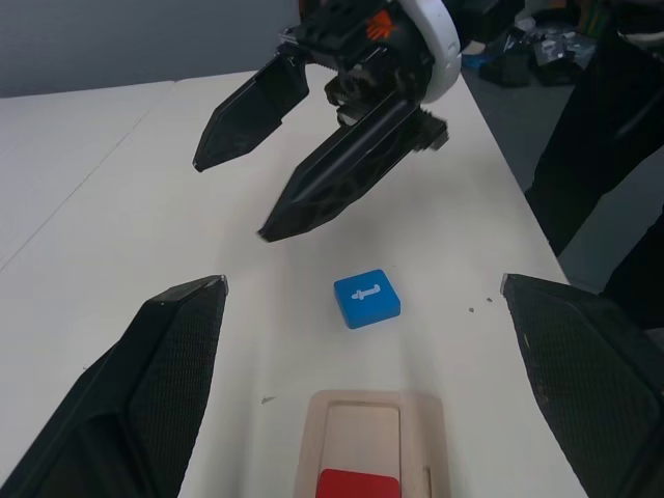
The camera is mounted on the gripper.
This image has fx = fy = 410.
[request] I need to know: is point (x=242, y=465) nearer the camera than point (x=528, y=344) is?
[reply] Nope
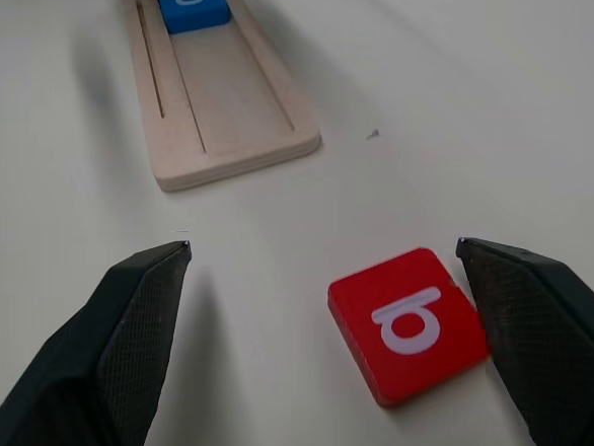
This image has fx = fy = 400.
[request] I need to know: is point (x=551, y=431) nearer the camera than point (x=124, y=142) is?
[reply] Yep
